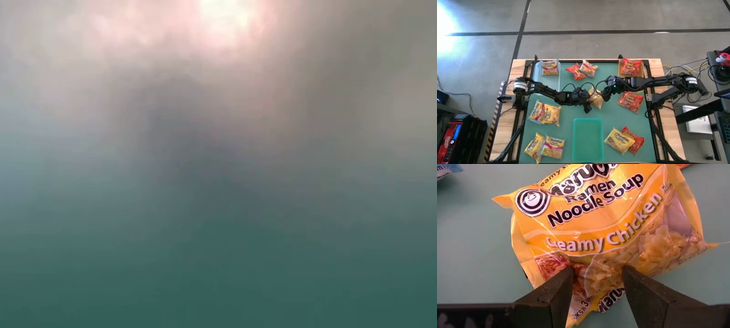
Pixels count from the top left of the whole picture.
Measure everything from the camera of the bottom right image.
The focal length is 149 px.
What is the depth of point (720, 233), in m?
0.164
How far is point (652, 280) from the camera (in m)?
0.080
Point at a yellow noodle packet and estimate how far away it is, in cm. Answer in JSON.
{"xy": [606, 232], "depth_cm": 8.8}
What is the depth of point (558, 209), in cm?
8.8
